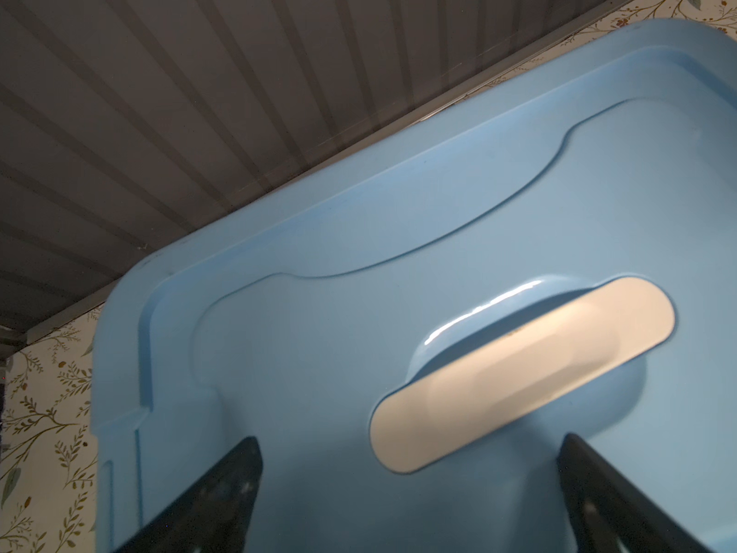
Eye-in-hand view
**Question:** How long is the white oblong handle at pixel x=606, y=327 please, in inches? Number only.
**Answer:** 5

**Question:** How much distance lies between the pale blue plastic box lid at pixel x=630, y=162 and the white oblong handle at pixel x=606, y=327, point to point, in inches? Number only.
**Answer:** 3

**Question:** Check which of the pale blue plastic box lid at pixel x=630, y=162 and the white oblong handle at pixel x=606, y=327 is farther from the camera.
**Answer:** pale blue plastic box lid

